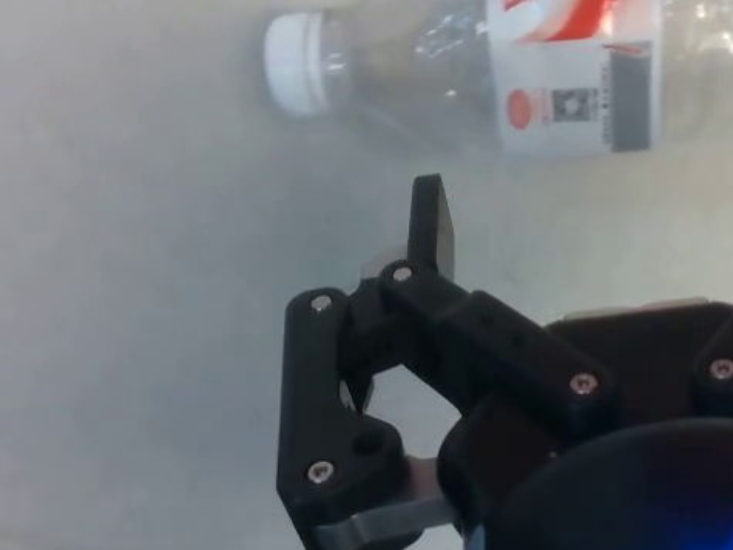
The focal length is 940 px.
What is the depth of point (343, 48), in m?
0.290
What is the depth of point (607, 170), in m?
0.359
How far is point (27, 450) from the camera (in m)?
0.460
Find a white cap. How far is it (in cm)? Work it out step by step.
Position in the image: (293, 40)
Opposite edges: (291, 15), (299, 115)
Span in the image = √((299 - 291)² + (115 - 15)²) = 100 px
True span ≈ 3.1 cm
Distance = focal length · true span / span in the image = 940 · 3.1 / 100 = 29.1 cm
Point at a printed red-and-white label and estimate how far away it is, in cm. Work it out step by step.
Position in the image: (574, 17)
Opposite edges: (491, 42), (659, 32)
Span in the image = √((659 - 491)² + (42 - 32)²) = 168 px
True span ≈ 4.7 cm
Distance = focal length · true span / span in the image = 940 · 4.7 / 168 = 26.3 cm
